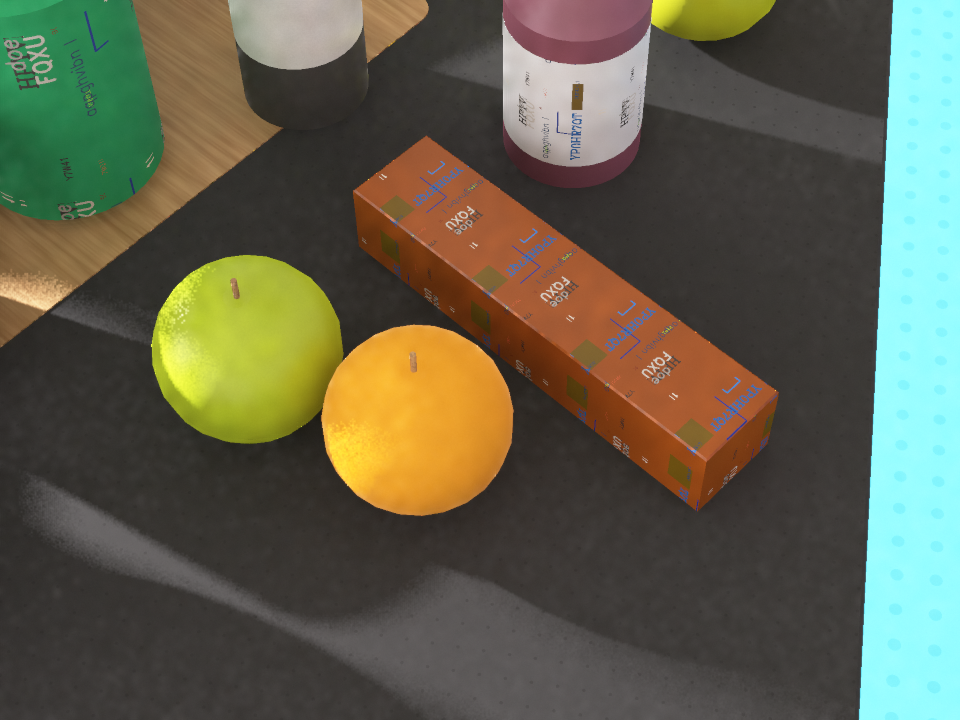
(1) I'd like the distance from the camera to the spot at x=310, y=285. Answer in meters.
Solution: It's about 0.686m away.
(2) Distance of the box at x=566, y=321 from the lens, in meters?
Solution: It's 0.697m away.
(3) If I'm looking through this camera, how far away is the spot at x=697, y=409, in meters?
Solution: I'd say 0.672m.
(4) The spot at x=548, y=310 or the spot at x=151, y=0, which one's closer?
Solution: I'd say the spot at x=548, y=310.
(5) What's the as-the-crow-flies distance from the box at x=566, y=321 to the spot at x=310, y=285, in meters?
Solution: Roughly 0.104m in a straight line.
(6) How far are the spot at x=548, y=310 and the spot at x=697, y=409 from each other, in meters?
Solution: About 0.075m.
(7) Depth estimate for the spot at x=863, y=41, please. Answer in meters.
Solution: Close to 0.842m.
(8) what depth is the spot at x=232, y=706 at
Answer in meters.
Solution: Maybe 0.645m.
